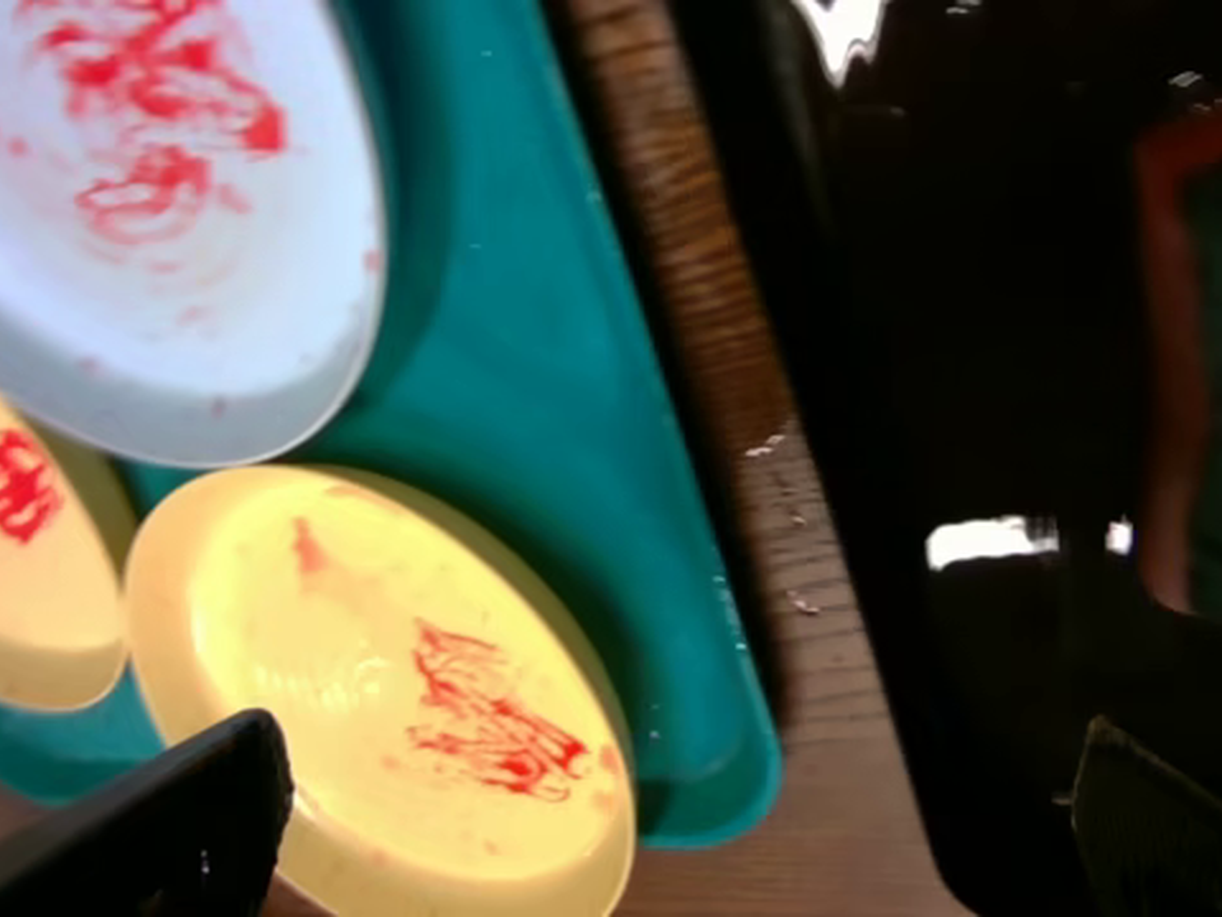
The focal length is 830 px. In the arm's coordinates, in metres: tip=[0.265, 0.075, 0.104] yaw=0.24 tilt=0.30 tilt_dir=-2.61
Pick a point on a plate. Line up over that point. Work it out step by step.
Plate: pixel (332, 602)
Spot straight below the gripper: (816, 387)
Error right in the picture ≈ -0.147 m
Error up in the picture ≈ -0.094 m
Picture right, in the arm's axes = (cos(yaw), sin(yaw)) = (cos(0.24), sin(0.24)) = (0.971, 0.238)
Picture up, in the arm's axes = (-sin(yaw), cos(yaw)) = (-0.238, 0.971)
Move = error right × picture right + error up × picture up = -0.147 × (0.971, 0.238) + (-0.094) × (-0.238, 0.971) = (-0.120, -0.126) m
New position = tip + move = (0.265, 0.075) + (-0.120, -0.126) = (0.145, -0.051) m
Distance to move = √((-0.120)² + (-0.126)²) = 0.174 m
Already lined up (within 0.02 m)? 0.174 ≥ 0.02, so no
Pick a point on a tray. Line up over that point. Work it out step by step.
Tray: pixel (507, 411)
Spot straight below the gripper: (816, 387)
Error right in the picture ≈ -0.079 m
Error up in the picture ≈ -0.019 m
Picture right, in the arm's axes = (cos(yaw), sin(yaw)) = (cos(0.24), sin(0.24)) = (0.971, 0.238)
Picture up, in the arm's axes = (-sin(yaw), cos(yaw)) = (-0.238, 0.971)
Move = error right × picture right + error up × picture up = -0.079 × (0.971, 0.238) + (-0.019) × (-0.238, 0.971) = (-0.072, -0.037) m
New position = tip + move = (0.265, 0.075) + (-0.072, -0.037) = (0.193, 0.038) m
Distance to move = √((-0.072)² + (-0.037)²) = 0.081 m
Already lined up (within 0.02 m)? 0.081 ≥ 0.02, so no
